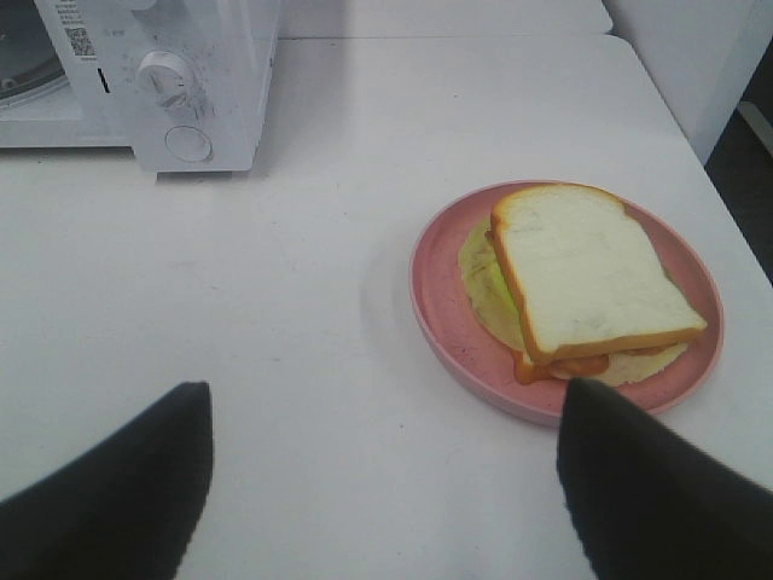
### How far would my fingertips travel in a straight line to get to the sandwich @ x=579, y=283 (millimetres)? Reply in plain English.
The straight-line distance between the gripper tips and the sandwich @ x=579, y=283 is 292 millimetres.

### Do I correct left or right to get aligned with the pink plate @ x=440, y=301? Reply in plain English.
The pink plate @ x=440, y=301 is positioned to the gripper's right.

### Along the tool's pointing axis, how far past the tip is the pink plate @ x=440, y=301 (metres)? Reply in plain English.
The fingertips would draw even with the pink plate @ x=440, y=301 after a forward move of 0.293 metres.

